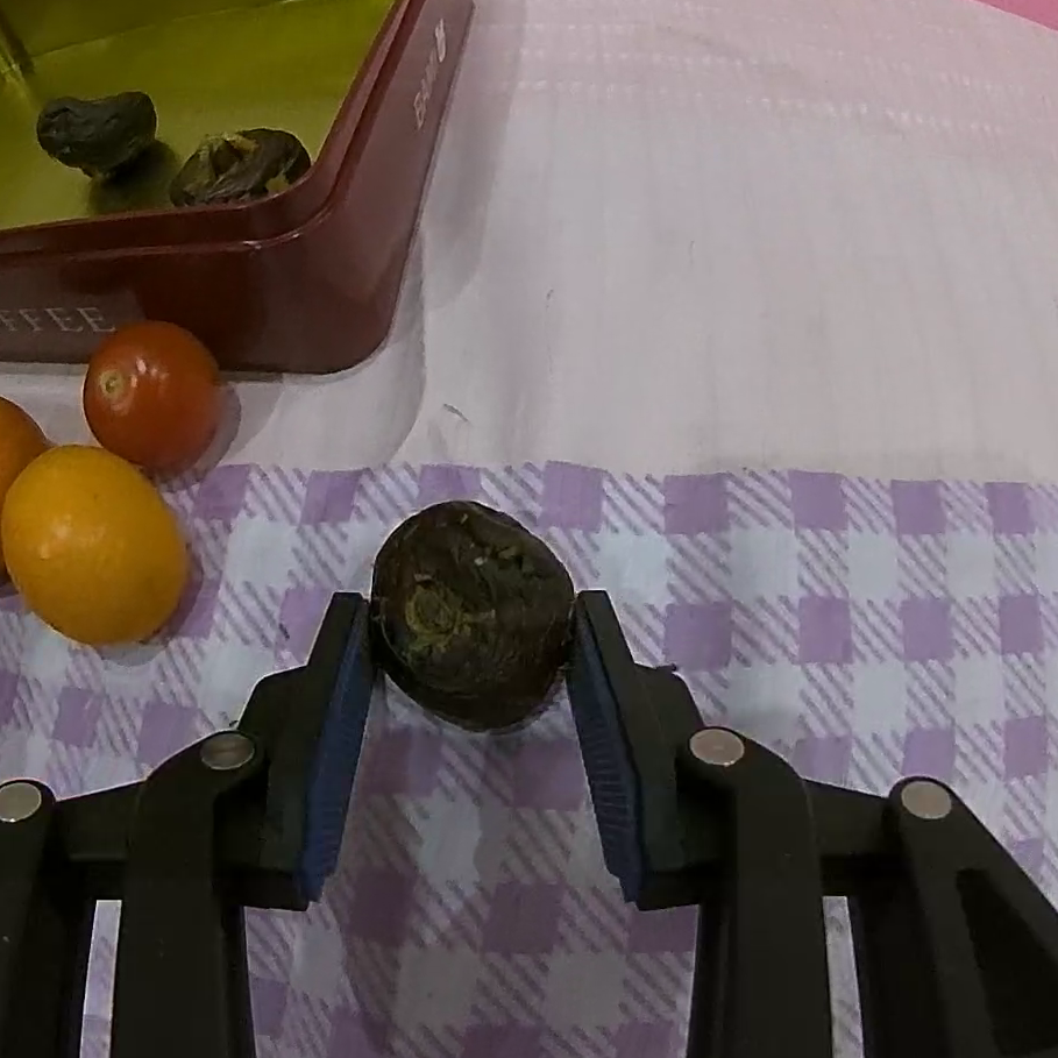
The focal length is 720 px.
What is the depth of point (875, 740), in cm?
11.0
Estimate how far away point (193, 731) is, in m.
0.124
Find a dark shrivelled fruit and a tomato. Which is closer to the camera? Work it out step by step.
Dark shrivelled fruit: pixel (474, 604), depth ≈ 10.6 cm
Tomato: pixel (151, 383), depth ≈ 13.2 cm
Compare the depths: 10.6 < 13.2
Closer: dark shrivelled fruit
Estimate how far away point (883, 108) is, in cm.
18.9
